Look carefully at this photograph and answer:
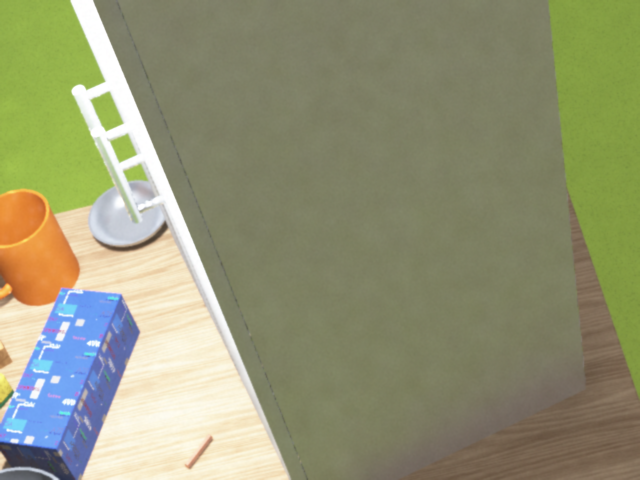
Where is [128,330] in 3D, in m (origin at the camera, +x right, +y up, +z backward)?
(-0.211, -0.100, -1.569)

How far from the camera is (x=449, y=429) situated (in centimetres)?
138.9

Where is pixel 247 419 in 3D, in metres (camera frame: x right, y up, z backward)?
(-0.076, -0.188, -1.496)

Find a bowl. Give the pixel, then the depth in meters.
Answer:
(116, 219), 1.713 meters

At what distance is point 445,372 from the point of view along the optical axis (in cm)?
132.1

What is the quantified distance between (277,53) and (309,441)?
0.45 metres

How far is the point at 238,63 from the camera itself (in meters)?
0.97

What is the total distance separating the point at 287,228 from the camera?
3.626 ft

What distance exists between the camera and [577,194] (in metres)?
2.41

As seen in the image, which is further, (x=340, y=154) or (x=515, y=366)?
(x=515, y=366)

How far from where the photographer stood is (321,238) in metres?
1.13

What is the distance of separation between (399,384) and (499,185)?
235 mm

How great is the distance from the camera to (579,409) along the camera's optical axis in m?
1.43

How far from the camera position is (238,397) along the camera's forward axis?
4.973 ft

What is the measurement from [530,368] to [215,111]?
1.685 feet

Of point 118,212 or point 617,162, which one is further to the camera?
point 617,162

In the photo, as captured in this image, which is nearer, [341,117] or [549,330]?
[341,117]

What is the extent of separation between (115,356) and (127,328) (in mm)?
38
